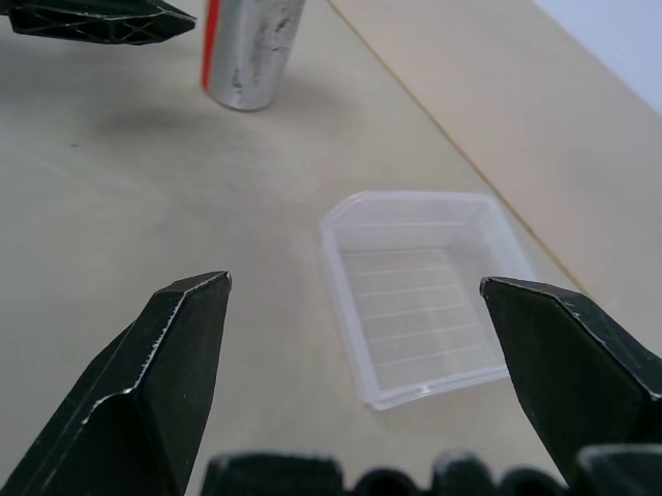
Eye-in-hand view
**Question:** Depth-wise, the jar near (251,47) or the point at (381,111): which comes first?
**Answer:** The nearer one is the jar near (251,47).

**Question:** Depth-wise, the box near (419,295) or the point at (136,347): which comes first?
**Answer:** The nearer one is the point at (136,347).

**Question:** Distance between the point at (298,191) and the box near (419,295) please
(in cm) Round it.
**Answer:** Estimated: 9 centimetres.

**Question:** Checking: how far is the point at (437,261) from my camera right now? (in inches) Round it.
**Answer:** The camera is 10 inches from the point at (437,261).

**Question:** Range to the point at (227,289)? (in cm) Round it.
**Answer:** About 10 centimetres from the camera.

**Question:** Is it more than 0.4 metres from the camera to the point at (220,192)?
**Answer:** No.

